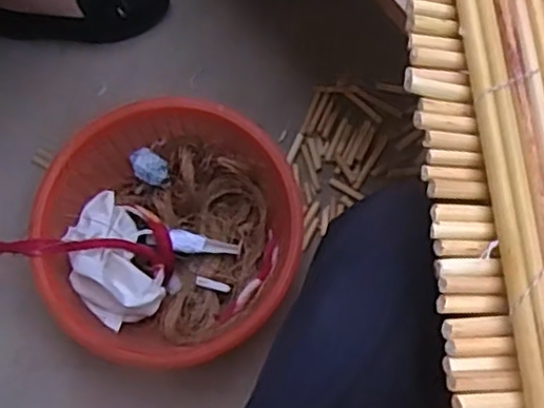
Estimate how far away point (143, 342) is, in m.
0.69
